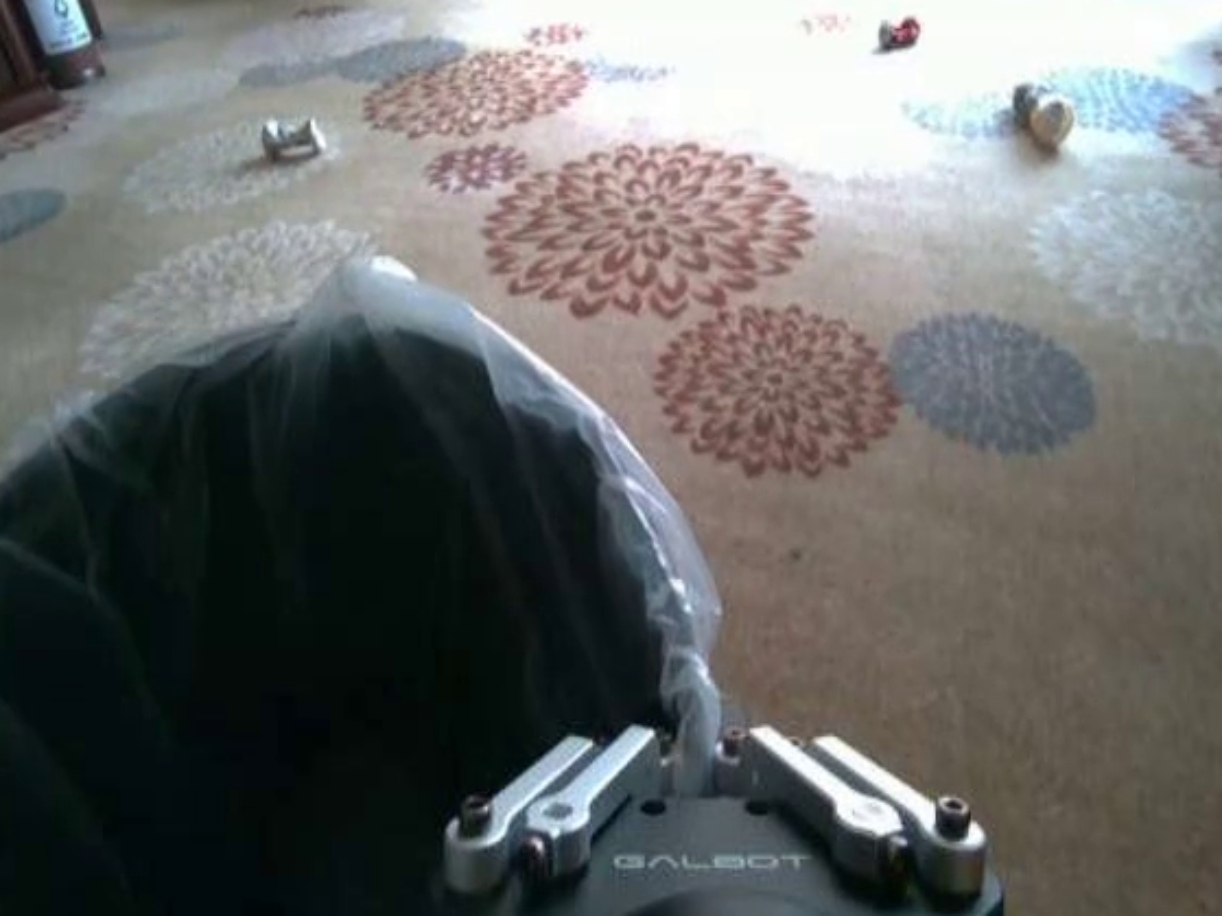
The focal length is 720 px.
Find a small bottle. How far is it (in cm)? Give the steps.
Pixel: (1039, 112)
Endpoints: (1013, 104), (1070, 132)
Span in pixels = √((1070 − 1013)² + (132 − 104)²) = 64 px
True span ≈ 12.3 cm
Depth = focal length × true span ÷ span in pixels = 720 × 12.3 ÷ 64 = 138.4 cm
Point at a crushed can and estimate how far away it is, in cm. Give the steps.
Pixel: (291, 141)
Endpoints: (261, 141), (324, 141)
Span in pixels = 324 − 261 = 63 px
True span ≈ 12.9 cm
Depth = focal length × true span ÷ span in pixels = 720 × 12.9 ÷ 63 = 147.4 cm
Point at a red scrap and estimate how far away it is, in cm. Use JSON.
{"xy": [897, 33], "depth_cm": 183.4}
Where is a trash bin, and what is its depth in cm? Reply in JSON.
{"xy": [274, 670], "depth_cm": 22.4}
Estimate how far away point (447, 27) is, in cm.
223.0
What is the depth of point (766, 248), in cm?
113.9
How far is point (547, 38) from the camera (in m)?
2.084
